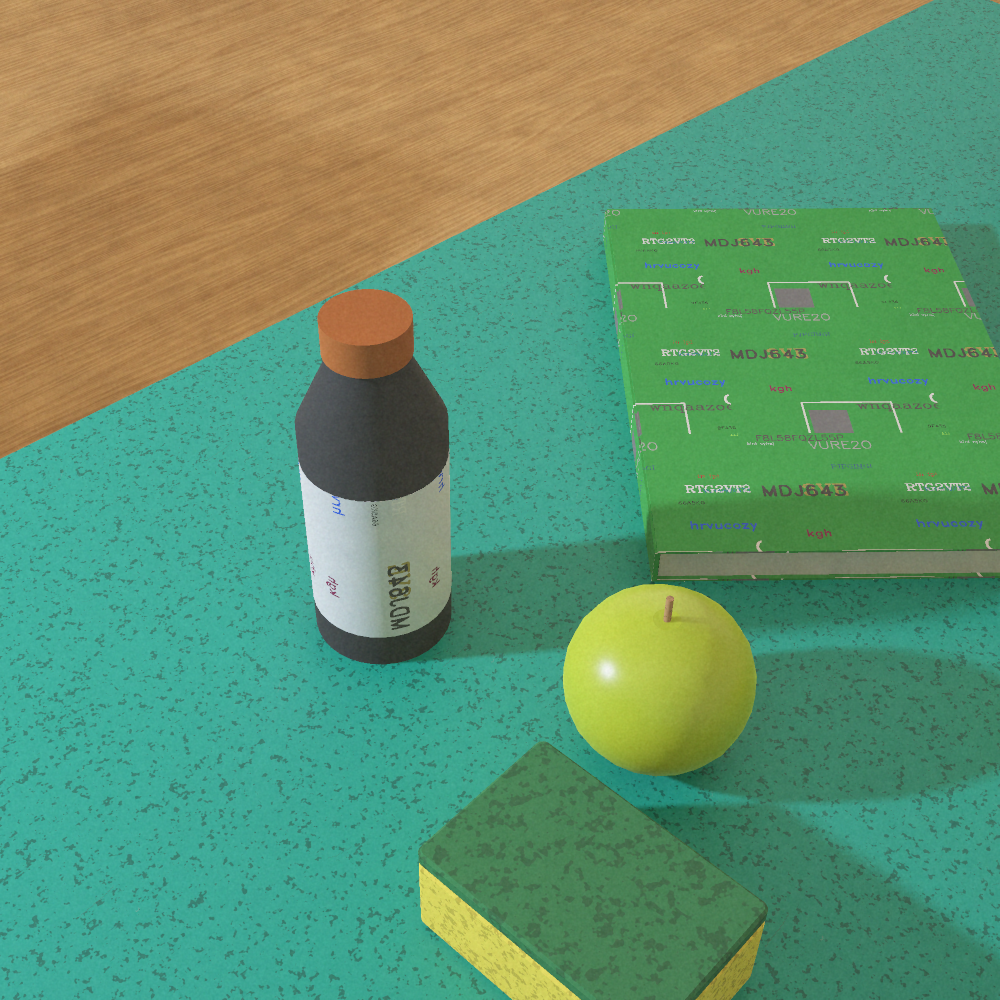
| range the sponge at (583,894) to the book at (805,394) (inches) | 11.1 |
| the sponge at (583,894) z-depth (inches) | 16.4 |
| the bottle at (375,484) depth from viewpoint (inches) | 18.4 |
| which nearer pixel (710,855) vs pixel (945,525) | pixel (710,855) |
